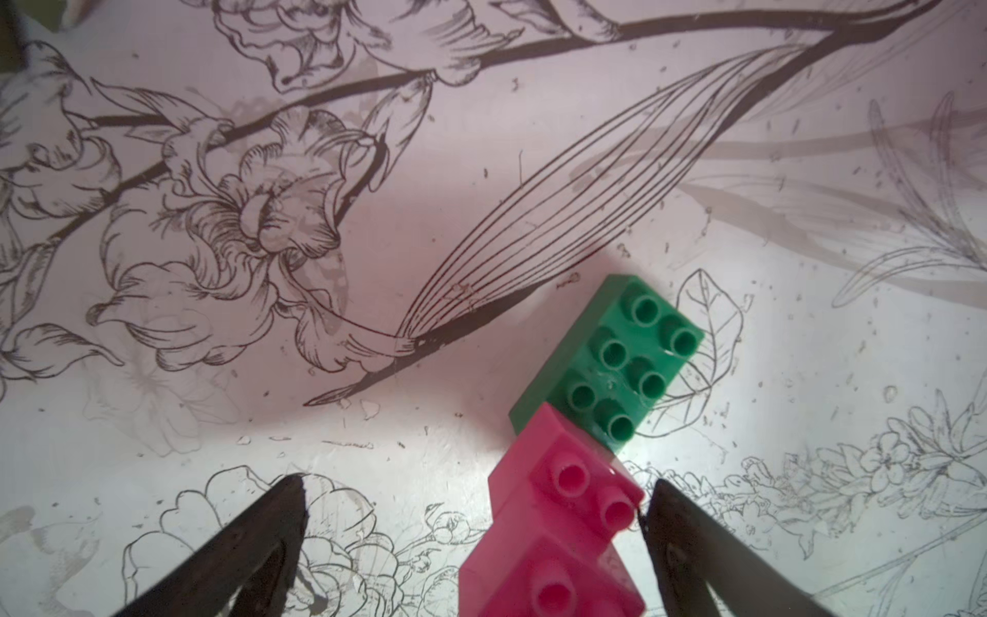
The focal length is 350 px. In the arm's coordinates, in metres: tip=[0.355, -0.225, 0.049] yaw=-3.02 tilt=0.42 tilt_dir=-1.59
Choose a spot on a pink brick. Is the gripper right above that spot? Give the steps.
Pink brick: pixel (556, 459)
Going straight down, the gripper lands at: (471, 438)
Error right in the image ≈ 0.021 m
Error up in the image ≈ 0.012 m, after correcting for the viewing angle (in raw pixels, the point is below the landing spot)
Image right, in the arm's axes = (cos(yaw), sin(yaw)) = (cos(-3.02), sin(-3.02)) = (-0.993, -0.121)
Image up, in the arm's axes = (-sin(yaw), cos(yaw)) = (0.121, -0.993)
Move = error right × image right + error up × image up = 0.021 × (-0.993, -0.121) + 0.012 × (0.121, -0.993) = (-0.019, -0.014) m
Target = tip + move = (0.355, -0.225) + (-0.019, -0.014) = (0.336, -0.239) m
Distance to move = √((-0.019)² + (-0.014)²) = 0.024 m
Lined up (within 0.02 m)? 0.024 ≥ 0.02, so no
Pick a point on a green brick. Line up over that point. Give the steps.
Green brick: pixel (618, 358)
Going straight down, the gripper lands at: (471, 438)
Error right in the image ≈ 0.046 m
Error up in the image ≈ 0.033 m
Image right, in the arm's axes = (cos(yaw), sin(yaw)) = (cos(-3.02), sin(-3.02)) = (-0.993, -0.121)
Image up, in the arm's axes = (-sin(yaw), cos(yaw)) = (0.121, -0.993)
Move = error right × image right + error up × image up = 0.046 × (-0.993, -0.121) + 0.033 × (0.121, -0.993) = (-0.042, -0.038) m
Target = tip + move = (0.355, -0.225) + (-0.042, -0.038) = (0.313, -0.263) m
Distance to move = √((-0.042)² + (-0.038)²) = 0.057 m
Lined up to begin with (within 0.02 m)? 0.057 ≥ 0.02, so no
